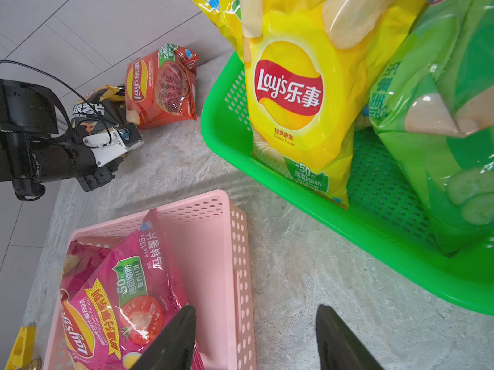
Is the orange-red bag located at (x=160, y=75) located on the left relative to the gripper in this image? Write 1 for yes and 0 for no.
1
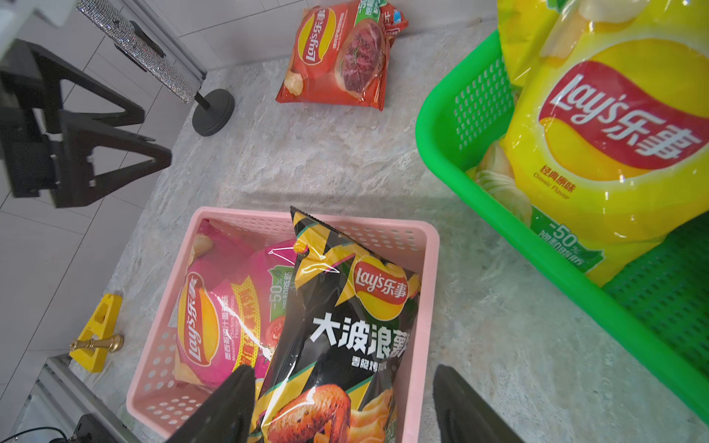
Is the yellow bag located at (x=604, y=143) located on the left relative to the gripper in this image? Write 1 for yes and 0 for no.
0
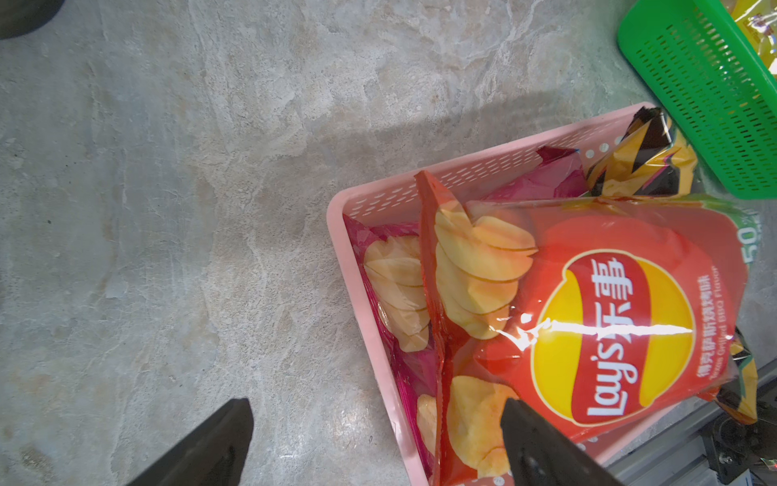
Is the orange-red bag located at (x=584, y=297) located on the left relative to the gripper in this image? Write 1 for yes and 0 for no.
0
